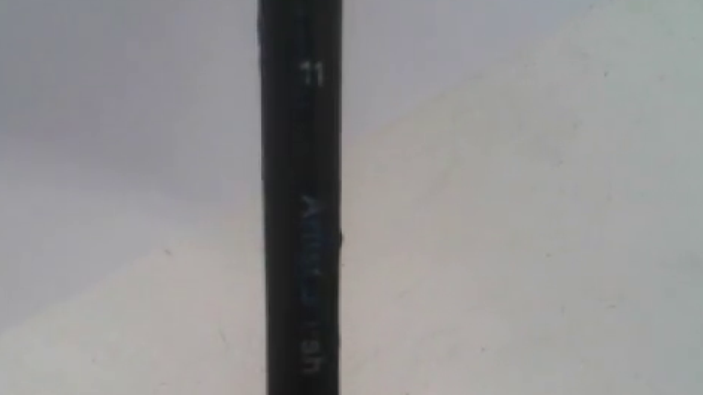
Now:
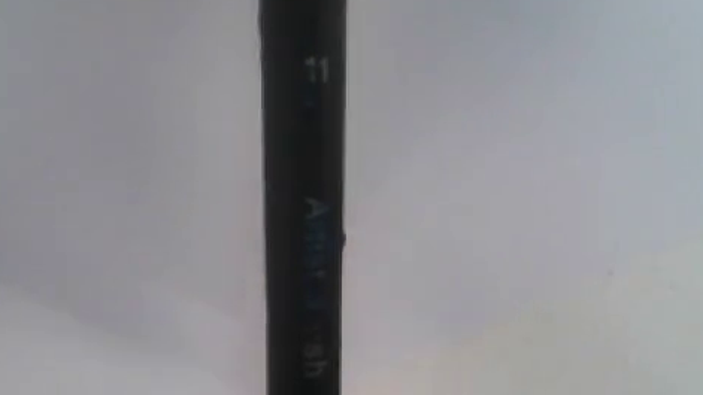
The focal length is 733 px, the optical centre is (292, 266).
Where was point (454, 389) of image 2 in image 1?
[373, 189]
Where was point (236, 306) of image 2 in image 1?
[131, 109]
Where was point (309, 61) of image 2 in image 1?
moved
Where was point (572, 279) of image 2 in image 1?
[490, 67]
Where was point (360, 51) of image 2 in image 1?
out of view
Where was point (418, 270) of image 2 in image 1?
hidden
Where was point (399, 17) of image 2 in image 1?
out of view
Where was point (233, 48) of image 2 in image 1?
out of view
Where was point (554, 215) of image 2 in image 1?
out of view
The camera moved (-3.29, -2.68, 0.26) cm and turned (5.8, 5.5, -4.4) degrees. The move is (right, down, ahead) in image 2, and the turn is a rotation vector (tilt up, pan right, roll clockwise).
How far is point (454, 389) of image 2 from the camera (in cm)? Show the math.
Match in image 1: (373, 189)
Lens distortion: small
With the camera's turn undone = (373, 189) rotated by (-5.8, -5.5, 4.4) degrees = (305, 267)
Parallax in x = 305 - 454 = -149 px
Pixels from centre = 305 - 292 = 13 px
Depth = (focal length × move right - pixels from centre × move ahead) / parallax = (733 × (-3.29) - 13 × 0.26) / (-149) = (-2411.57 - 3.38) / (-149) = -2414.95 / (-149) = 16.2 cm
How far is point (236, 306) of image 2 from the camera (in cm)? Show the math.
Match in image 1: (131, 109)
Lens distortion: small
With the camera's turn undone = (131, 109) rotated by (-5.8, -5.5, 4.4) degrees = (69, 168)
Parallax in x = 69 - 236 = -167 px
Pixels from centre = 69 - 292 = -223 px
Depth = (focal length × move right - pixels from centre × move ahead) / parallax = (733 × (-3.29) - (-223) × 0.26) / (-167) = (-2411.57 - (-57.98)) / (-167) = -2353.59 / (-167) = 14.1 cm
